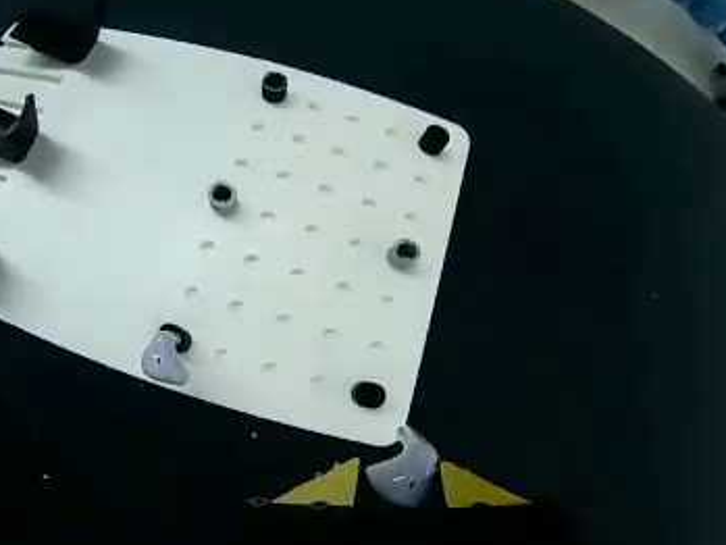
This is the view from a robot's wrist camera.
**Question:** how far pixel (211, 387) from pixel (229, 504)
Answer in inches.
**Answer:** 2.0 inches

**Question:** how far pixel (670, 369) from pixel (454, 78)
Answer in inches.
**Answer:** 8.7 inches

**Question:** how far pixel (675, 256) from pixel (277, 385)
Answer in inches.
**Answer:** 10.1 inches

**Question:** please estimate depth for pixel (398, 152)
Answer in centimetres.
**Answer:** 20.2 centimetres

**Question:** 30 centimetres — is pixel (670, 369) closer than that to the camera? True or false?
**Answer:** true

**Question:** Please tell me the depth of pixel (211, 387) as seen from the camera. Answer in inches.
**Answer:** 6.5 inches

